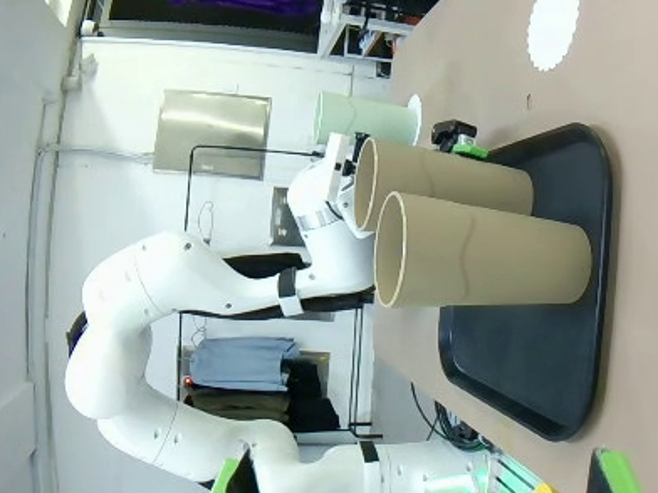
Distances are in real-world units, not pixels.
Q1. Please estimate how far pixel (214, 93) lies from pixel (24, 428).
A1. As the crow flies, pixel (214, 93) to pixel (24, 428) is 2.66 meters.

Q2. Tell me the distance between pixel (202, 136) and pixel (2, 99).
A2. Going straight from pixel (202, 136) to pixel (2, 99) covers 1.46 meters.

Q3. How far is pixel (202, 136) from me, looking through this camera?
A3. By my estimate, pixel (202, 136) is 4.19 meters from the camera.

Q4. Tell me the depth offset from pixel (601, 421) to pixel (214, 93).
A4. Pixel (214, 93) is more remote from the camera than pixel (601, 421) by 3.83 meters.

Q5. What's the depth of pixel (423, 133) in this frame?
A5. The distance between the camera and pixel (423, 133) comes out to 0.93 meters.

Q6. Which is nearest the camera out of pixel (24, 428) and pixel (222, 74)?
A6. Between pixel (24, 428) and pixel (222, 74), the one more in the foreground is pixel (24, 428).

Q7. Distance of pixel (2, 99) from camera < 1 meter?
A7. no

